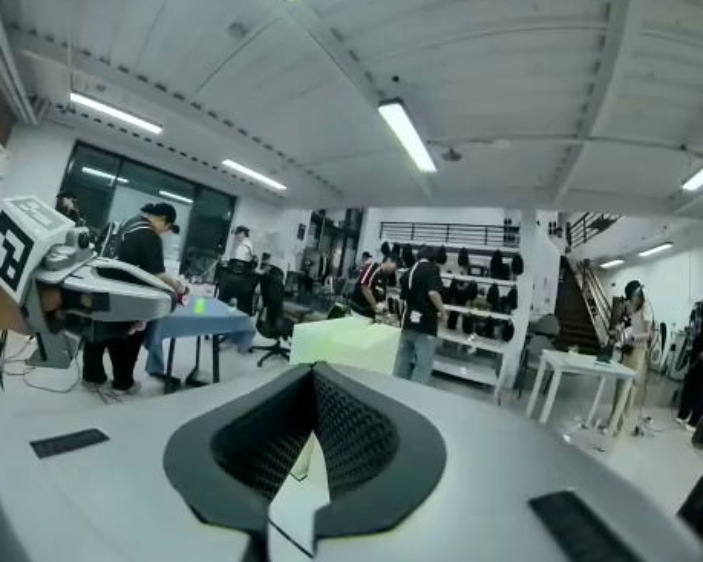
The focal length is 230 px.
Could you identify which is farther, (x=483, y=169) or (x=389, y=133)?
(x=483, y=169)

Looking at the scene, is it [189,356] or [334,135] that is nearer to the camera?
[189,356]

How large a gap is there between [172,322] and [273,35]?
2.215 metres

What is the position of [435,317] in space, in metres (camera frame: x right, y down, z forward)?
(0.767, 0.341, 2.112)

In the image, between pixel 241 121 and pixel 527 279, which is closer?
pixel 241 121

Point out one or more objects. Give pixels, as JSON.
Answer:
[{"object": "boxes", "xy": [353, 342]}]

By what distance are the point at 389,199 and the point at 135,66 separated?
14.284 ft

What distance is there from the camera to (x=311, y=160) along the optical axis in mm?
3341

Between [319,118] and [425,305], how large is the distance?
2.289 meters

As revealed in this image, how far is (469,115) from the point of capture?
1857 mm

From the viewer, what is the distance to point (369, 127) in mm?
2332

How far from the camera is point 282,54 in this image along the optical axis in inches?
52.12

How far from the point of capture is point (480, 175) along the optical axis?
300.0cm

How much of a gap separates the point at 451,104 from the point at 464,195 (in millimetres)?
2097

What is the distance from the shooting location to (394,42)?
3.840ft

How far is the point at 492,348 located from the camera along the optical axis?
2.822 m

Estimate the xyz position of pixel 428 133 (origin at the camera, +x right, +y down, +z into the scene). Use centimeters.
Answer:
(91.5, -162.6, 229.4)

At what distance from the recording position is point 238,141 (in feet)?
8.559
